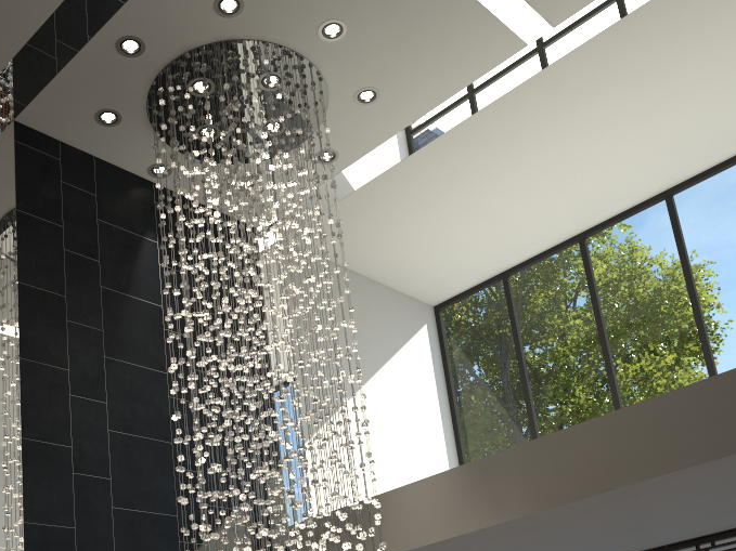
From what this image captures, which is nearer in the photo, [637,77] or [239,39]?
[239,39]

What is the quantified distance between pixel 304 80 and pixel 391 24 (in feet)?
2.41

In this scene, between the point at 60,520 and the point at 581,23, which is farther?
the point at 581,23

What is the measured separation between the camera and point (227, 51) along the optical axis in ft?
21.9

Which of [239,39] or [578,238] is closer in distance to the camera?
[239,39]

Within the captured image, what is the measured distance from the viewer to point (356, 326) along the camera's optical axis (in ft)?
29.8

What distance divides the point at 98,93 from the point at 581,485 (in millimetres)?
4238

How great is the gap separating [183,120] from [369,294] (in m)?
2.98

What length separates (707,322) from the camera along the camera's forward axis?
27.3 feet

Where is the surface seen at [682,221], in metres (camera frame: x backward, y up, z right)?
(-8.79, 0.44, 2.78)

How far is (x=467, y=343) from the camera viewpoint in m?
9.94

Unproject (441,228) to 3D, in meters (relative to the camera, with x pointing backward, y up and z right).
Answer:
(-9.00, 0.40, 0.67)

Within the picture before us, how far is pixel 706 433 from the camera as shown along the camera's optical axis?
5620mm

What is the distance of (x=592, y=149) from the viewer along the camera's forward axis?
27.1 ft

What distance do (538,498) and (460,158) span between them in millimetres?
3088

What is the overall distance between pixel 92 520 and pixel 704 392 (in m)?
3.92

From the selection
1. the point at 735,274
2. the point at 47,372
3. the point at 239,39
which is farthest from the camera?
the point at 735,274

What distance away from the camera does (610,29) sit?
7.07 metres

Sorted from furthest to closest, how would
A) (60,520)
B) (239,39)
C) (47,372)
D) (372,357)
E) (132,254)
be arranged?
1. (372,357)
2. (132,254)
3. (239,39)
4. (47,372)
5. (60,520)

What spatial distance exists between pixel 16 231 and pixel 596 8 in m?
4.16

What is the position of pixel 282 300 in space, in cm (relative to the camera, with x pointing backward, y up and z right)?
(-646, -17, -58)

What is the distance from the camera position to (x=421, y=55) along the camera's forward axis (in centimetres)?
700

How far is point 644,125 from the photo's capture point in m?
8.07
